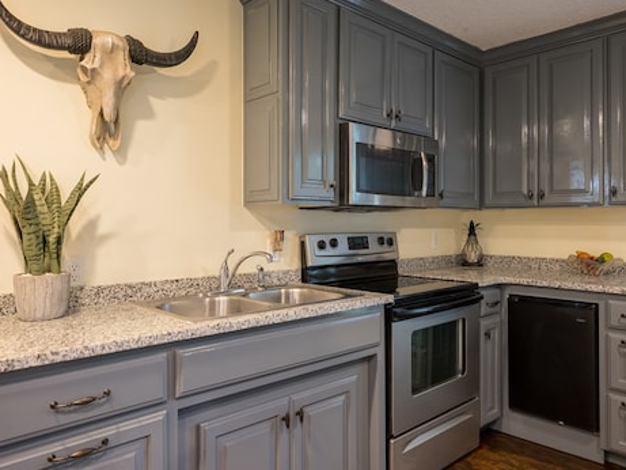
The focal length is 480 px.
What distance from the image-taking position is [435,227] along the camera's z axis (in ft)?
11.2

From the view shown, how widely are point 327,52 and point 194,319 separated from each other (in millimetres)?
1390

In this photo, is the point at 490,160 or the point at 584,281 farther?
the point at 490,160

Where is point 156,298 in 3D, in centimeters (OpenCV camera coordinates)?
(-66, 27, 206)

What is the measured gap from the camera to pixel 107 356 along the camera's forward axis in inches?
53.4

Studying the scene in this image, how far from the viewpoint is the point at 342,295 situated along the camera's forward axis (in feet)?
6.98

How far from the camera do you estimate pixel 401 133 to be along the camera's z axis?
2557 mm

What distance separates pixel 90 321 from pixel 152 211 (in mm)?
595

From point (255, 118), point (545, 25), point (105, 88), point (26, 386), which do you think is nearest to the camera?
point (26, 386)

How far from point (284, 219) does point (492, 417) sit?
1.66 m

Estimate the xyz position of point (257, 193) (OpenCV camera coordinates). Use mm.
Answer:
(-260, -196, 2248)

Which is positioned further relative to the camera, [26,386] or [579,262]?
[579,262]

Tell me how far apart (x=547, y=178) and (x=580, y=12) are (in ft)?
3.10

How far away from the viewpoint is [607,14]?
2.56 metres

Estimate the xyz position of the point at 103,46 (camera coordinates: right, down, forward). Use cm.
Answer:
(-78, -70, 178)

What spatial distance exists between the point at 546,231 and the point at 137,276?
2.61 metres

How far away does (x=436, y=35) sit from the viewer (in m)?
2.81

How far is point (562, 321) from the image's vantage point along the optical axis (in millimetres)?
2528

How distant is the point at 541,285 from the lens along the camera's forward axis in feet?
8.56

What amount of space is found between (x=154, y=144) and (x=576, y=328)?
228 cm

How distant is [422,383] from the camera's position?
2.28 m

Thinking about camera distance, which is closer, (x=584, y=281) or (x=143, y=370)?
(x=143, y=370)

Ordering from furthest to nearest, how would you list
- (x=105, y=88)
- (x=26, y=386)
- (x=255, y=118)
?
(x=255, y=118), (x=105, y=88), (x=26, y=386)
